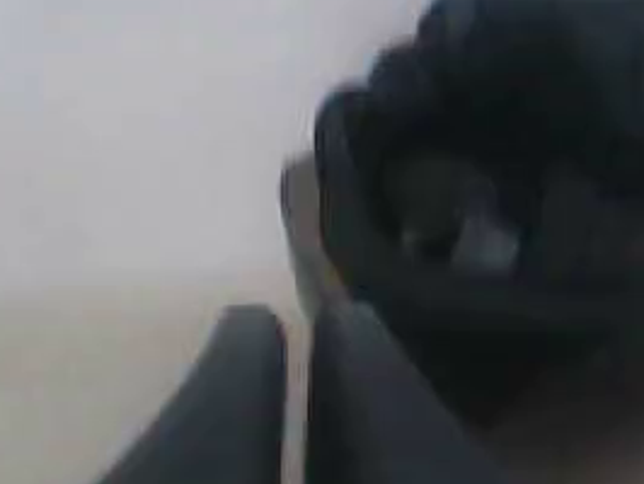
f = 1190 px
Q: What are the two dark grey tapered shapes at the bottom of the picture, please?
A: The gripper's fingers
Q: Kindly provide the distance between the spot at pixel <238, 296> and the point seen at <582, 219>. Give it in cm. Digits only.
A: 21.5
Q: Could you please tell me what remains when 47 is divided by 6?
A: The remainder is 5, since 6 times 7 is 42.
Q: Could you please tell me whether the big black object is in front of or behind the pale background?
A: In front of it
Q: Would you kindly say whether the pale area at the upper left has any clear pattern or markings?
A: No, it looks plain, with no clear pattern or markings.
